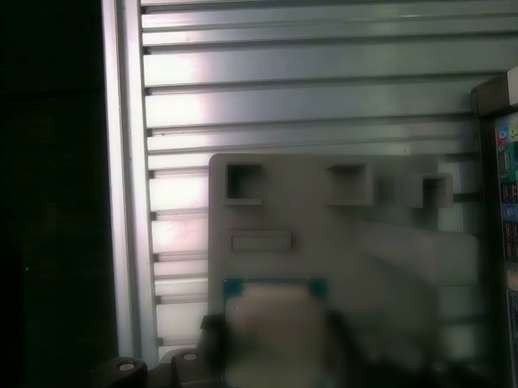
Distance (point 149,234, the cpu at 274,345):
217 mm.
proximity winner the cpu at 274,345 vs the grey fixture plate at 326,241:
The cpu.
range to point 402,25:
344 mm.
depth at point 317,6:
341 mm.
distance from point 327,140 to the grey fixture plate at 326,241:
96 mm.
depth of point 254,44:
338 mm.
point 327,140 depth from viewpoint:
340 mm.
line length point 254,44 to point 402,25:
147 mm.
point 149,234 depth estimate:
333 mm.
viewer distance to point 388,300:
334 mm.
